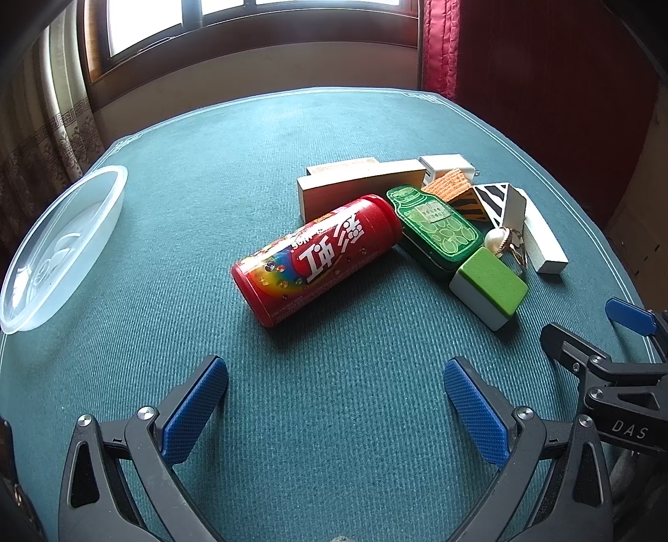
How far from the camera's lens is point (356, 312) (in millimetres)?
130

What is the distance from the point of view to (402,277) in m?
0.143

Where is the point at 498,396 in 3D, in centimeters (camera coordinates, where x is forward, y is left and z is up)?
(7.2, -5.9, -4.1)

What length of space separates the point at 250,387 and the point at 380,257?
0.336ft

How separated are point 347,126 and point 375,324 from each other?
0.862 feet

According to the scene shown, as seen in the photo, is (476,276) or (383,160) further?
(383,160)

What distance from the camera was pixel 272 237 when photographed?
0.162m

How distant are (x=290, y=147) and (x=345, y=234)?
170 millimetres

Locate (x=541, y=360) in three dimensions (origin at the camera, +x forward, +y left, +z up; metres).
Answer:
(0.109, -0.122, -0.046)

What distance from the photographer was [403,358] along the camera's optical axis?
11.5 centimetres

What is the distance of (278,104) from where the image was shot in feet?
1.144

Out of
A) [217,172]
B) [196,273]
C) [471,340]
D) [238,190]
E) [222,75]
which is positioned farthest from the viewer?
[222,75]

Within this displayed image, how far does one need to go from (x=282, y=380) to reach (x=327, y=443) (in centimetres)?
3.5

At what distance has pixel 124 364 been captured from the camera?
106 millimetres

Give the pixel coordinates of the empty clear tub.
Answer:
(62, 246)

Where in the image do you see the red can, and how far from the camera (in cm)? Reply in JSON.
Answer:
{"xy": [315, 259], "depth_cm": 11.8}

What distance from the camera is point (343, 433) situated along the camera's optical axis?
0.095m

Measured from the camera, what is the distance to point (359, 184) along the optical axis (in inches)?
6.05

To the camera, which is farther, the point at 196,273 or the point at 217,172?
the point at 217,172
